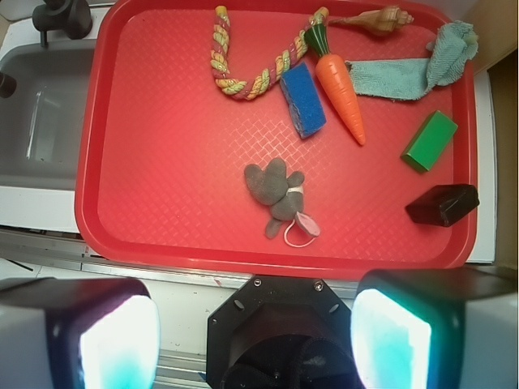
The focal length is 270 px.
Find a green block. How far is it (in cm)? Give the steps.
Pixel: (429, 141)
Opposite edges: (416, 133), (443, 151)
Apparent span = sqrt((443 - 416)**2 + (151 - 133)**2) = 32 px
Actual span ~ 3.2 cm
Depth = focal length * actual span / apparent span = 270 * 3.2 / 32 = 27.0 cm
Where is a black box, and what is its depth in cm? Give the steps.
Pixel: (443, 206)
Opposite edges: (418, 223), (473, 184)
Apparent span = sqrt((473 - 418)**2 + (223 - 184)**2) = 67 px
Actual span ~ 5.9 cm
Depth = focal length * actual span / apparent span = 270 * 5.9 / 67 = 23.8 cm
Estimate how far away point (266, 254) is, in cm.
27.5
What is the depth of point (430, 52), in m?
0.283
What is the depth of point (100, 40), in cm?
28.6
